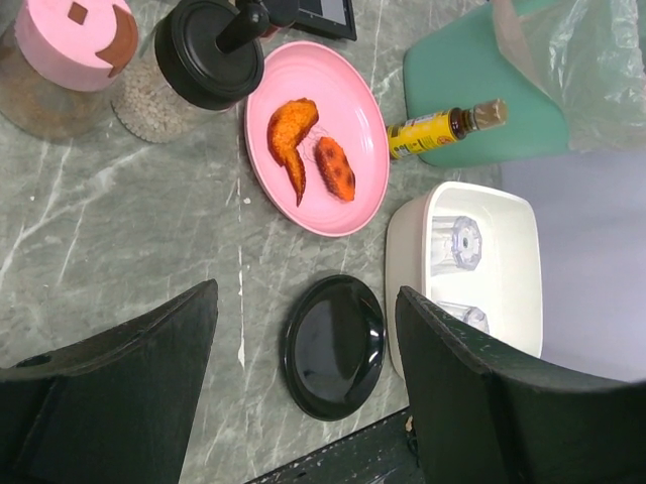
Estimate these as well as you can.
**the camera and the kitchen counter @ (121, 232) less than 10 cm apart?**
no

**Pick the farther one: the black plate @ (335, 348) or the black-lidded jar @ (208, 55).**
black plate

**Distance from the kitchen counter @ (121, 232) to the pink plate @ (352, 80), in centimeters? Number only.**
29.8

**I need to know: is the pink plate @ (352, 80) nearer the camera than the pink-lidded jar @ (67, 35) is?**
no

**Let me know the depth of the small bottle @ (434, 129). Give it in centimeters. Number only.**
44.6

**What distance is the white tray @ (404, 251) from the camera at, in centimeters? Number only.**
46.0

